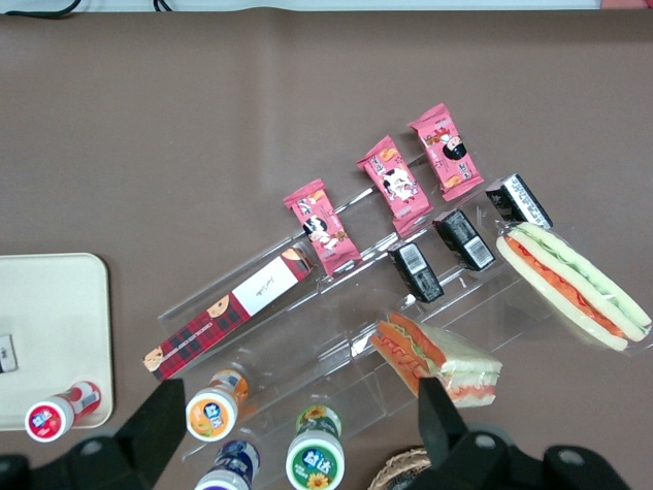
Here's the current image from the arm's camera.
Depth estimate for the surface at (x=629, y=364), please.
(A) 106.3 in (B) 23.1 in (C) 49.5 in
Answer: (B)
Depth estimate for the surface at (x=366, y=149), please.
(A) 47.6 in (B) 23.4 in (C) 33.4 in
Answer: (B)
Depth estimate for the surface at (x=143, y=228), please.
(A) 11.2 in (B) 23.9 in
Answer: (B)
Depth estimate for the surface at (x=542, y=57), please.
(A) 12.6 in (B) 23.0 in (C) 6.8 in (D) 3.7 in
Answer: (B)
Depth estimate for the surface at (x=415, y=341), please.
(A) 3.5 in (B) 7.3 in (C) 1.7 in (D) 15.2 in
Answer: (D)
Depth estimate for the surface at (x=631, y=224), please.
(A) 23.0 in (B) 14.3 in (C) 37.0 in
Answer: (A)
